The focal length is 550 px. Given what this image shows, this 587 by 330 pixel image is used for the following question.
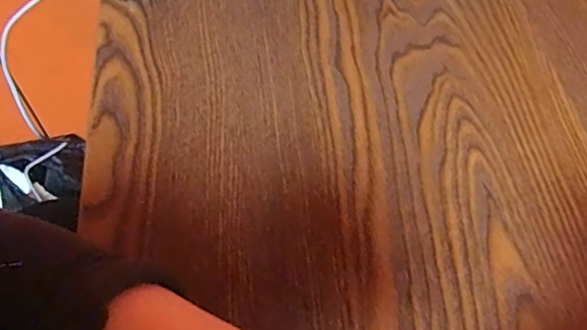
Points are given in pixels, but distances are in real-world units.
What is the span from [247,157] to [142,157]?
2.48 inches

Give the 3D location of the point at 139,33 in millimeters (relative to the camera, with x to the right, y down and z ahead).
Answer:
(-110, -94, 386)

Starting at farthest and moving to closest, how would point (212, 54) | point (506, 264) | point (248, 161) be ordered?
1. point (212, 54)
2. point (248, 161)
3. point (506, 264)

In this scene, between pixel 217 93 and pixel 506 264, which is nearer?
pixel 506 264

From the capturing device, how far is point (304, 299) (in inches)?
11.48

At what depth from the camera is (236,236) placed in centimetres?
30.8

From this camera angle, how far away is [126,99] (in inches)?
14.01

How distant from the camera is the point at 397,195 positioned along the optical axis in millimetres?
325

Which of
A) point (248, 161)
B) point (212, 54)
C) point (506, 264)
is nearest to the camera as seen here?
point (506, 264)

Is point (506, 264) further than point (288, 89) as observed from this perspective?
No

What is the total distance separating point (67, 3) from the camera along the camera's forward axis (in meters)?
0.667

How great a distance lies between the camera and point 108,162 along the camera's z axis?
1.074 feet

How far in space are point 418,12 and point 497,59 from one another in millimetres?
66

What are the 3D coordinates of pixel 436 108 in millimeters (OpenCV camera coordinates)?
(92, -37, 357)

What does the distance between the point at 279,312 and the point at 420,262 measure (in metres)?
0.083

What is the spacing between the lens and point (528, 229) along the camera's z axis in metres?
0.317

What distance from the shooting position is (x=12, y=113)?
0.931m

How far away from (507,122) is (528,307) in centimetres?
12.1

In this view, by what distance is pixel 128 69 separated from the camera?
0.370m

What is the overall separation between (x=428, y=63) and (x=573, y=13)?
0.398ft

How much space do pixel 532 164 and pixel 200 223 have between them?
20.5 centimetres

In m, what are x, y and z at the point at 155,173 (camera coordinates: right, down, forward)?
(-0.083, 0.005, 0.324)

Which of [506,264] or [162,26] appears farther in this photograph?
[162,26]
